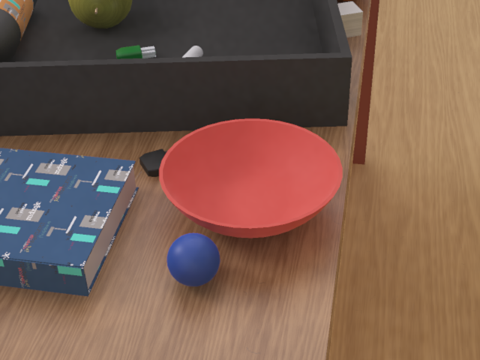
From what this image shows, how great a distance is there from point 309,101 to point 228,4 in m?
0.28

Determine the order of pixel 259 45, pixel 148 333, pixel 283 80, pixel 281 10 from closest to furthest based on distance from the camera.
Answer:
pixel 148 333
pixel 283 80
pixel 259 45
pixel 281 10

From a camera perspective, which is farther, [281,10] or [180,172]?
[281,10]

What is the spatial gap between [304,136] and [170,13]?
0.35m

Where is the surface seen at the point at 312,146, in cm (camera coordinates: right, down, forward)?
(6.3, -2.9, 70.1)

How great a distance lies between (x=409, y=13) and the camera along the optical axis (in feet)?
7.83

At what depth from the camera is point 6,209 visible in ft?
2.11

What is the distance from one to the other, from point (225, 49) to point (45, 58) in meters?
0.20

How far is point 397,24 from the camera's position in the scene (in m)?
2.33

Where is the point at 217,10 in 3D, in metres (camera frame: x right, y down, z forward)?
(-0.028, -0.205, 0.984)

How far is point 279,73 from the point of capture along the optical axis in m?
0.74

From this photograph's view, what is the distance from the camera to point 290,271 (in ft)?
2.04

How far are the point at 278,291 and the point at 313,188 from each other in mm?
113

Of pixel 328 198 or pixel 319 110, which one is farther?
pixel 319 110

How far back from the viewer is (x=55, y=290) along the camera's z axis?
23.97 inches

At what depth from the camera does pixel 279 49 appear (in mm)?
901

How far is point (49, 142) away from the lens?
770mm
